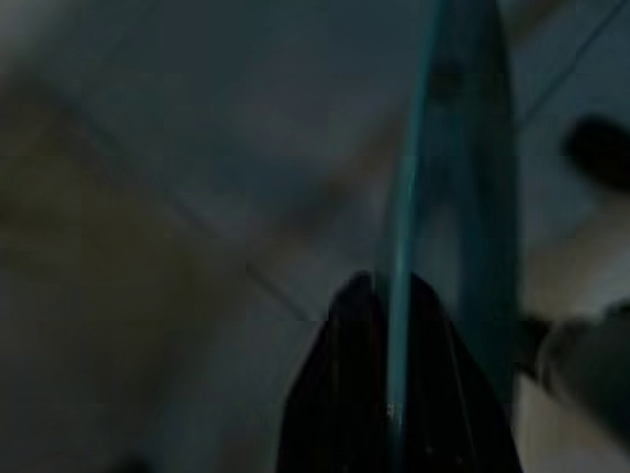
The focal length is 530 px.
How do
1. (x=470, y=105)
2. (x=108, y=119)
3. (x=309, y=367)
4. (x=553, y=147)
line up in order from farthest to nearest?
(x=108, y=119), (x=553, y=147), (x=470, y=105), (x=309, y=367)

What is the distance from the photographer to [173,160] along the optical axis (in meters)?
0.817

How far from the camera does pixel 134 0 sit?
2.795 ft

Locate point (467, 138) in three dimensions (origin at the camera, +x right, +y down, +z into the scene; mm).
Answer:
(53, -34, 177)

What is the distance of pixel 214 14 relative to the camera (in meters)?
0.829

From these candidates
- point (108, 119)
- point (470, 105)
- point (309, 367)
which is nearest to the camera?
point (309, 367)

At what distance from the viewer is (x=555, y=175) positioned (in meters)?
0.613

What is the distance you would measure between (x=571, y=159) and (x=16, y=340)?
851 mm

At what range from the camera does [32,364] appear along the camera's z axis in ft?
2.705

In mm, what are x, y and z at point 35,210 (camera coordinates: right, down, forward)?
(-448, -42, 839)

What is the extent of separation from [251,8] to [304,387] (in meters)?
0.847

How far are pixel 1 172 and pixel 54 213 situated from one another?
12.0 centimetres

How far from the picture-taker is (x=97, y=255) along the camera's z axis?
0.819 metres

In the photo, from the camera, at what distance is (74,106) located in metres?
0.846

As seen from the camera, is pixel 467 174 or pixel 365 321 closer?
pixel 365 321

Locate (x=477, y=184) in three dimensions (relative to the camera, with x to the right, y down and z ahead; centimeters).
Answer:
(6.1, -1.9, 19.0)

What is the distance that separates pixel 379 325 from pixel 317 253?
621mm

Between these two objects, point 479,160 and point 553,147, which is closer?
point 479,160

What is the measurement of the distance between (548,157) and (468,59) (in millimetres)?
522

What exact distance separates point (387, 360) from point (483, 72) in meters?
0.130

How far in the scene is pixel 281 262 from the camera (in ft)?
2.373

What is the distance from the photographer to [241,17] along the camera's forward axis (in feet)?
2.703

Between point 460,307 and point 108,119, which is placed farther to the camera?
point 108,119
